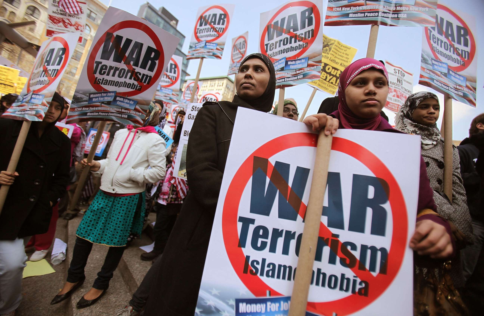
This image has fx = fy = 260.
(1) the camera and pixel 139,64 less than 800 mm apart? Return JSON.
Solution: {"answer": false}
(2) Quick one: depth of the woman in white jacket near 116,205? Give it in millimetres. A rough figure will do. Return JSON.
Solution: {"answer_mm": 1805}
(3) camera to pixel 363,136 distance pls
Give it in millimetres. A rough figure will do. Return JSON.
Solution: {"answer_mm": 782}
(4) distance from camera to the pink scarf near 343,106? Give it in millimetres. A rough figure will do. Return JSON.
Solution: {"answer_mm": 1062}
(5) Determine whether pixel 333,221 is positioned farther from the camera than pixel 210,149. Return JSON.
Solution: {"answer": false}
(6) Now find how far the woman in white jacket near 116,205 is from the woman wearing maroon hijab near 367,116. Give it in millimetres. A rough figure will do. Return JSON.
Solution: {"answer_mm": 1633}
